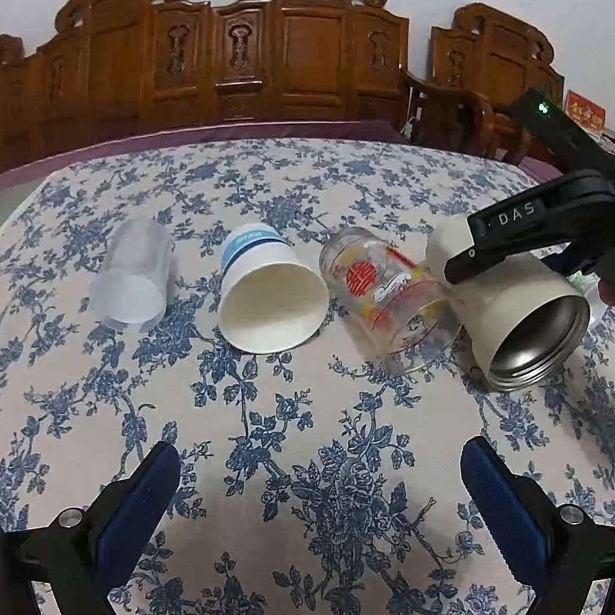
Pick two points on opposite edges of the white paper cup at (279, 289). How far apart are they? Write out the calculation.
True size ≈ 6.8 cm
Edge pixels: (220, 287), (328, 292)
Size in the image = √((328 - 220)² + (292 - 287)²) = 108 px
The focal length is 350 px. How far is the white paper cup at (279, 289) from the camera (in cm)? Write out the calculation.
Distance = focal length · true size / size in the image = 350 · 6.8 / 108 = 22.0 cm
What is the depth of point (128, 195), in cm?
39.0
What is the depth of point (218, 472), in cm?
18.3
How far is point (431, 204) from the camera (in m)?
0.426
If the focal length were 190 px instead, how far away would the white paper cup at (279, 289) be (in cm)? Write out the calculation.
Distance = focal length · true size / size in the image = 190 · 6.8 / 108 = 12.0 cm
